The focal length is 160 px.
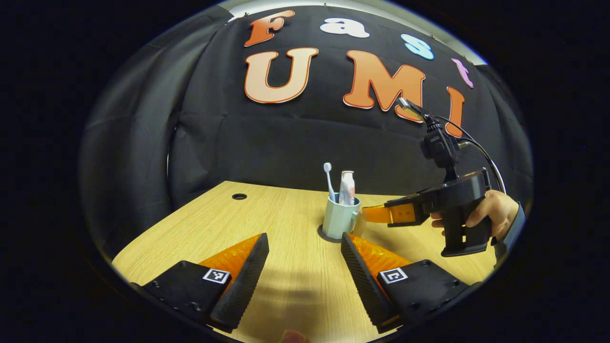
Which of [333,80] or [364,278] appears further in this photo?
[333,80]

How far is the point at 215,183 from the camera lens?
2.124ft

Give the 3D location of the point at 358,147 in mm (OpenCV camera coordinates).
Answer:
(217, -134, 592)

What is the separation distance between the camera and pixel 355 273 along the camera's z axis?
0.094 m

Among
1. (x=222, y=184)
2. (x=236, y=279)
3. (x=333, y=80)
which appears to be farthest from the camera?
(x=222, y=184)

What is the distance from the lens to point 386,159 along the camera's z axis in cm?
60.9

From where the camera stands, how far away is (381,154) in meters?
0.600

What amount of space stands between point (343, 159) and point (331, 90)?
32.2cm

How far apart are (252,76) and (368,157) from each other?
0.636 meters

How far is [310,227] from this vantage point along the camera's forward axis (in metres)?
0.405

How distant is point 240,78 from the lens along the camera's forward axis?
48.1 cm

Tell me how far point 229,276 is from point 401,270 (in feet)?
0.346

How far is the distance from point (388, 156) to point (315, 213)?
42.5cm

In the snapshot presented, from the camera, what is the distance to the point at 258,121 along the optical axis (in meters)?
0.559

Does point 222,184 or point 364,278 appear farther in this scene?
point 222,184

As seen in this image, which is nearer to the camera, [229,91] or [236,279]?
[236,279]

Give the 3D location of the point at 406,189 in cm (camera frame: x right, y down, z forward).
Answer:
(52.7, 7.9, 67.0)

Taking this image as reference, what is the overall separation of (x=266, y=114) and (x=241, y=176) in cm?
33.3

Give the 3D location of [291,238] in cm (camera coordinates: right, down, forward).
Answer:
(-3.6, 17.6, 34.5)

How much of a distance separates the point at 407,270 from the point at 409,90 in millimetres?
740

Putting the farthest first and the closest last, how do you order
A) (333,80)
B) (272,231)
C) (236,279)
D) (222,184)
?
(222,184)
(333,80)
(272,231)
(236,279)

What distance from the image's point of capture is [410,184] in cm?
66.0

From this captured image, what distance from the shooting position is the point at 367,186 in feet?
2.184
